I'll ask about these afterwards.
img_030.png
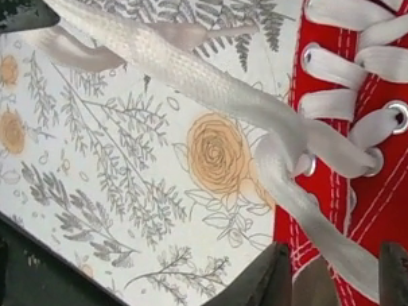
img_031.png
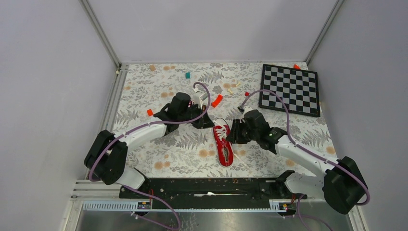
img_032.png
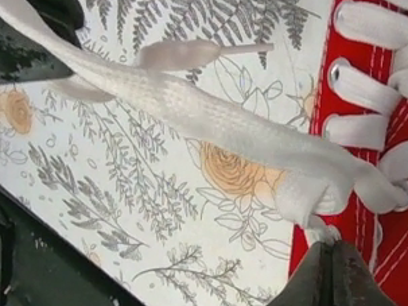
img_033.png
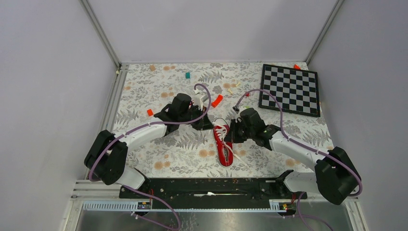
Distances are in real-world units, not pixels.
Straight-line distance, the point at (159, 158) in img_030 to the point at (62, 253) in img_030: 11.7 cm.
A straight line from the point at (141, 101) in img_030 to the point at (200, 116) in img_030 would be 4.1 cm long.
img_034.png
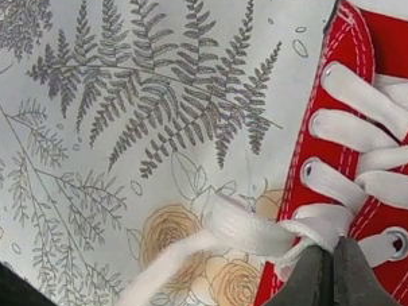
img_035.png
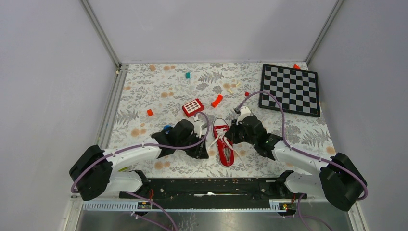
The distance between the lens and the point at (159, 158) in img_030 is 31.5 cm.
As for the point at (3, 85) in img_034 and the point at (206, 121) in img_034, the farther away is the point at (3, 85) in img_034.
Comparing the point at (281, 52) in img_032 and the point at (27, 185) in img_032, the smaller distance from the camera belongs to the point at (281, 52) in img_032.
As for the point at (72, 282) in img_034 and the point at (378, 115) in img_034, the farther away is the point at (72, 282) in img_034.
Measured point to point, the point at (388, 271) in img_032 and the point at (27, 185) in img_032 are 29.4 cm apart.
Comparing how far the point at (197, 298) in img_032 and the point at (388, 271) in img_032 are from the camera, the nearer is the point at (388, 271) in img_032.
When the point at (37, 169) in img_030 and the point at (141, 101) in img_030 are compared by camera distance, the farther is the point at (37, 169) in img_030.
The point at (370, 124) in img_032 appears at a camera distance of 14.9 cm.
